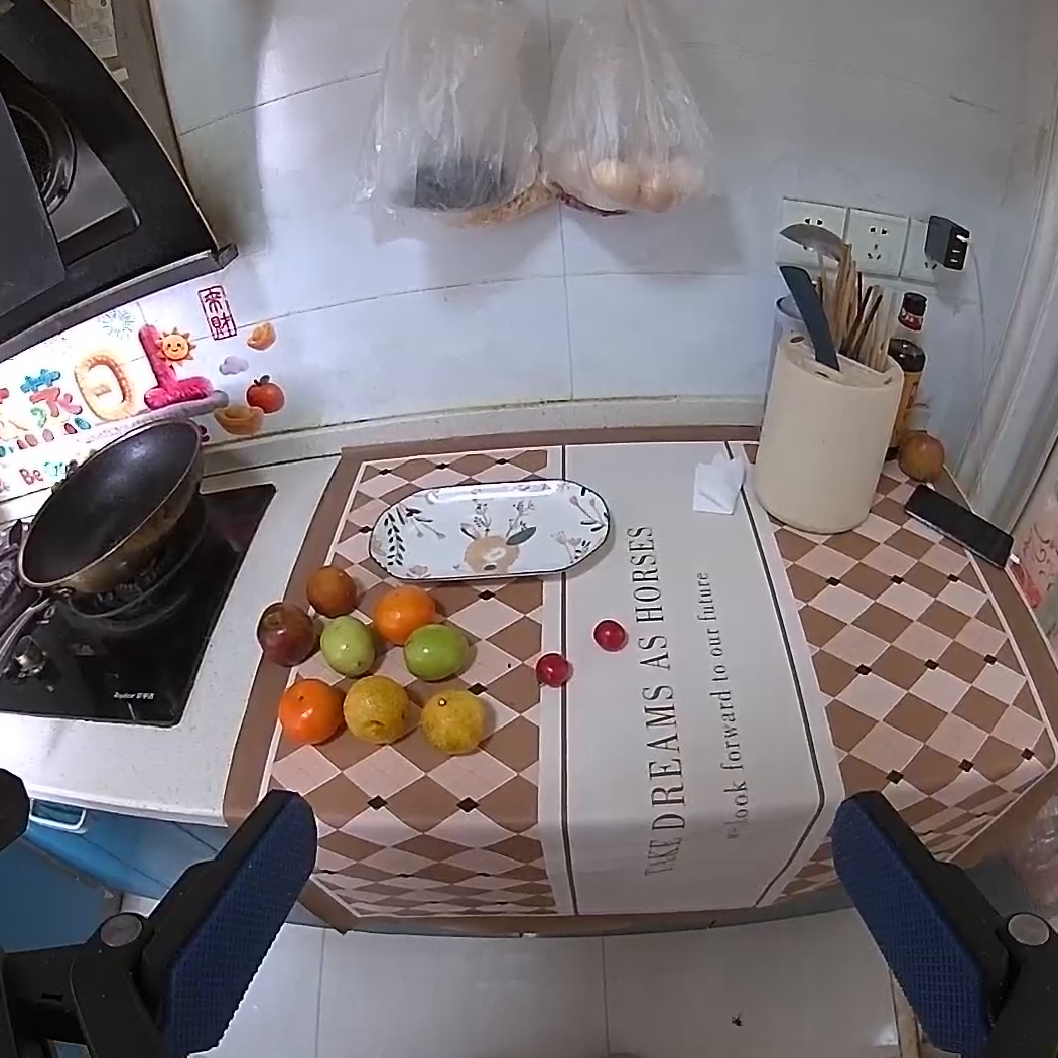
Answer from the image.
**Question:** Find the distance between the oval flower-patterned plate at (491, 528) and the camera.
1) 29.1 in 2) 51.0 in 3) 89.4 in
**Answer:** 1) 29.1 in

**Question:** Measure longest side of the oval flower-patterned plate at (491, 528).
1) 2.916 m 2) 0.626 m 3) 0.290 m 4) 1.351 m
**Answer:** 3) 0.290 m

